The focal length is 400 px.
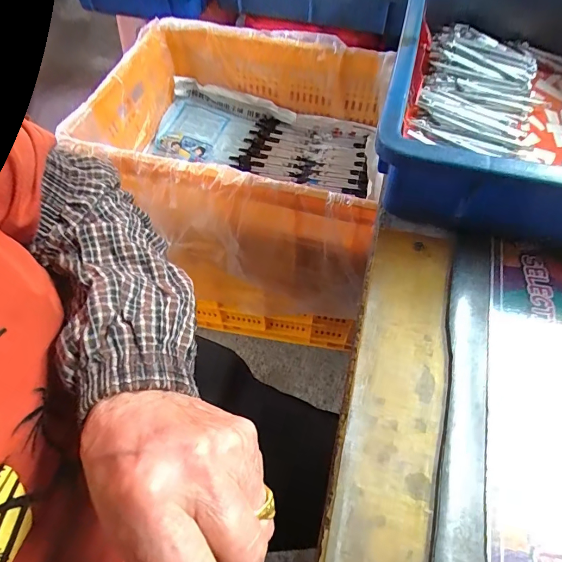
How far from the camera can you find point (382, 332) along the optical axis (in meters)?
0.259

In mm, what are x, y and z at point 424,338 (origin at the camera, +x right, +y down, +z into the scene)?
(93, 37, 256)

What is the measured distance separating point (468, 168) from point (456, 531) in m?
0.201

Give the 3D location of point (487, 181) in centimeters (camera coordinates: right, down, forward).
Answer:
(12.8, -6.2, 24.4)

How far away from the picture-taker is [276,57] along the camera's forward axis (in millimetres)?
700

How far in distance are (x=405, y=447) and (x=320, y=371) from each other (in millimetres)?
706

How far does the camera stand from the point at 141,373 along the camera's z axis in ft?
0.681

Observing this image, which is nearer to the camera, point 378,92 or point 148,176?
point 148,176

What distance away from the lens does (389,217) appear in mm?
316

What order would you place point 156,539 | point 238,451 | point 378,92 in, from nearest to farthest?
point 156,539
point 238,451
point 378,92

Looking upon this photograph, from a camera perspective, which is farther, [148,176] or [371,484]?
[148,176]

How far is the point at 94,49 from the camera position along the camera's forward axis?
159.2 cm

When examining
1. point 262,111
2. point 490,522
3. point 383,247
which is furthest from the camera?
point 262,111

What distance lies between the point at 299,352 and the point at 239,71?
608 mm

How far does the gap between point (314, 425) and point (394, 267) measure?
0.221m

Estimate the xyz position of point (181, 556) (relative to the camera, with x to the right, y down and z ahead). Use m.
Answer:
(-0.036, 0.101, 0.145)

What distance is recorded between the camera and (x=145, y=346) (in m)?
0.221

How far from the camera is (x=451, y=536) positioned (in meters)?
0.199

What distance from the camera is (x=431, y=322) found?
26.3 centimetres

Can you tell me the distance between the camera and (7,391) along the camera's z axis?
8.09 inches

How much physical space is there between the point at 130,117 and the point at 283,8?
0.386 m

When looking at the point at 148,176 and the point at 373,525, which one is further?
the point at 148,176

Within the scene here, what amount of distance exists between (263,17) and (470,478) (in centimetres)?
88.9
